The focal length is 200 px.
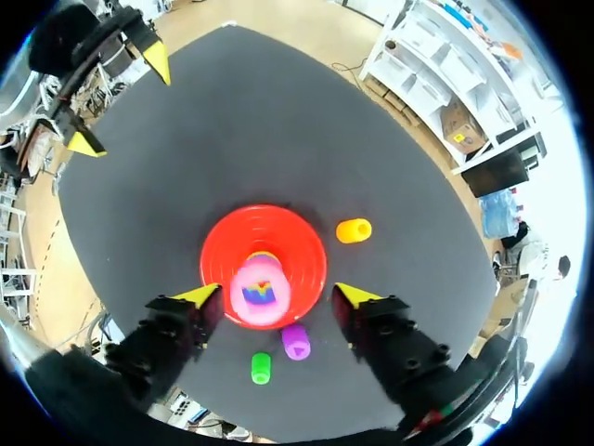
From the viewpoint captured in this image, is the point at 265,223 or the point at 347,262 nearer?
the point at 265,223

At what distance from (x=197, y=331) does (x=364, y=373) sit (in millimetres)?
338

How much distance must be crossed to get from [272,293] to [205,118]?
0.297m

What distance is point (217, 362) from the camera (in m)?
0.234

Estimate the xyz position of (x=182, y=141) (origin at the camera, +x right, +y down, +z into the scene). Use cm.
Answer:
(-17.2, -12.6, 27.8)

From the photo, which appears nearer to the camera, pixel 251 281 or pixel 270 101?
pixel 251 281

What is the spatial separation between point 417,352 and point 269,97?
0.375 m

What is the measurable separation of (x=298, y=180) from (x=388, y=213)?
0.157m

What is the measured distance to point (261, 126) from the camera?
0.293 m

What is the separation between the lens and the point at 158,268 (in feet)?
0.813

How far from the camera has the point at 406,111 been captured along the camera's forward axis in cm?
111.2

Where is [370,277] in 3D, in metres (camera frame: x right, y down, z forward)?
(0.132, 0.094, 0.275)

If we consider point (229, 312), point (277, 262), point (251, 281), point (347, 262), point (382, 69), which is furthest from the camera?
point (382, 69)

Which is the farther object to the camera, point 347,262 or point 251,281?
point 347,262

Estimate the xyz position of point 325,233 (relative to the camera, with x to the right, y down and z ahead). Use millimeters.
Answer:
(57, 24, 278)

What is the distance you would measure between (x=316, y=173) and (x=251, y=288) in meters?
0.202

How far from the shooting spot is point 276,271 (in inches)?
5.88

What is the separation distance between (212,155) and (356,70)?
1635mm

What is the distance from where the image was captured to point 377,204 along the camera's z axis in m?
0.292

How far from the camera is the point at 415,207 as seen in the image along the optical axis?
29.9cm

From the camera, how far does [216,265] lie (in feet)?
0.776

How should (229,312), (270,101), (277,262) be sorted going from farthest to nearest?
(270,101), (229,312), (277,262)

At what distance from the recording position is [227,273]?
9.25 inches
